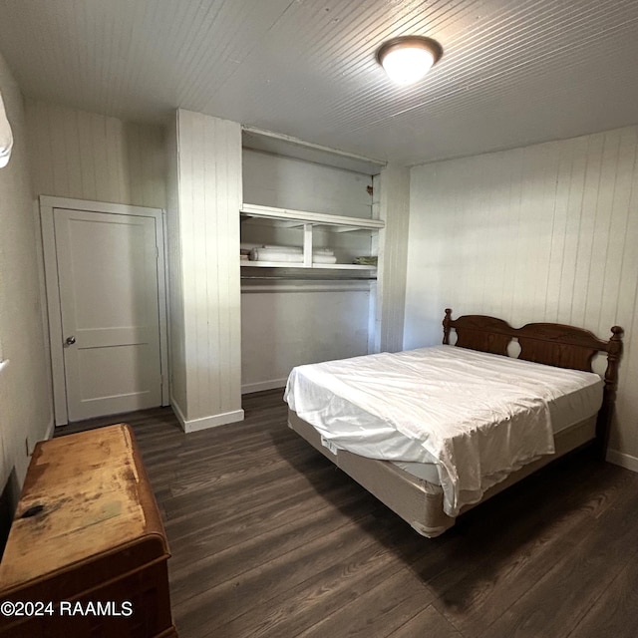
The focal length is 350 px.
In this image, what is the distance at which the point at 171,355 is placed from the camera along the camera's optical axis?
3654 mm

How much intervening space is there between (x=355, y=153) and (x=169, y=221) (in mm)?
2070

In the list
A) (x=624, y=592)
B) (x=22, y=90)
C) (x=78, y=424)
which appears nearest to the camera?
(x=624, y=592)

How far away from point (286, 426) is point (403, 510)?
168 cm

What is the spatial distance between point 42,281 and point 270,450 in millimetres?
2443

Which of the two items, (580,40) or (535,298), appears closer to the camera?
(580,40)

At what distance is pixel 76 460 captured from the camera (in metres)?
1.47

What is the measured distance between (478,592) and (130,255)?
366 centimetres

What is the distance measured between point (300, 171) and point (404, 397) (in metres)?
3.02

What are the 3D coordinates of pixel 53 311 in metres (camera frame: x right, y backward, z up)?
(-2.36, -3.13, 0.07)

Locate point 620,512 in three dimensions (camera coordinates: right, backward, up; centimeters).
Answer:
(191, -223, -123)

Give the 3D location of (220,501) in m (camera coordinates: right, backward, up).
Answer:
(-0.63, -2.27, -1.18)

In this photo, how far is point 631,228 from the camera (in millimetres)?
2723

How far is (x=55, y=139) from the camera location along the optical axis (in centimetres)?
297

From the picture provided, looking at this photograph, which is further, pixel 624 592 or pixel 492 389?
pixel 492 389

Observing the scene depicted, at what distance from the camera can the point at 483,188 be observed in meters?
3.68

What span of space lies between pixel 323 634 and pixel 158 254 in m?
3.29

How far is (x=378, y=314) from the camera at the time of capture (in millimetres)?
4418

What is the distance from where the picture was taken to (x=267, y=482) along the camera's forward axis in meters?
2.49

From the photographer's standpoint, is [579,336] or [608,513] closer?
[608,513]

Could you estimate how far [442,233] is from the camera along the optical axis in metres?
4.11

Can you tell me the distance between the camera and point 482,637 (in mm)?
1457

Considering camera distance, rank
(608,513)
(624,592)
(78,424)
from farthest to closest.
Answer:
(78,424) → (608,513) → (624,592)
